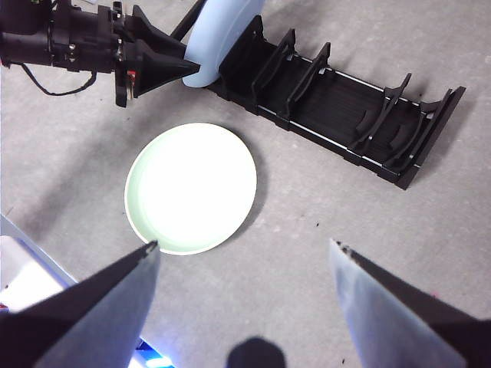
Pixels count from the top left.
Sideways adjustment for the pale green plate seen at [192, 188] (inches)? Use signs: + is left.
+3.5
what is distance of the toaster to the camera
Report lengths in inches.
not found
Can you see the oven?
no
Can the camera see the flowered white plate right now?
no
depth from camera for the black plate rack seen at [346, 95]
Report lengths in inches.
20.1
